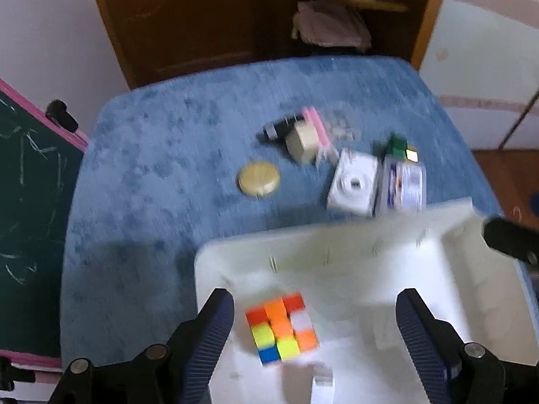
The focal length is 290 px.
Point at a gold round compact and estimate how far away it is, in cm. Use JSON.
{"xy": [258, 179], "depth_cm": 35.3}
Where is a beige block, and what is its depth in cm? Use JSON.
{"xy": [303, 139], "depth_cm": 33.8}
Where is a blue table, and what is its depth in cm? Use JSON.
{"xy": [148, 187], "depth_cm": 35.5}
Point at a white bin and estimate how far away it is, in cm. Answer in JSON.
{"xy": [475, 262], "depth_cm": 30.4}
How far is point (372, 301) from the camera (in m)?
0.304
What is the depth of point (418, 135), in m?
0.423
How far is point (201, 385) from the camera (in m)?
0.075
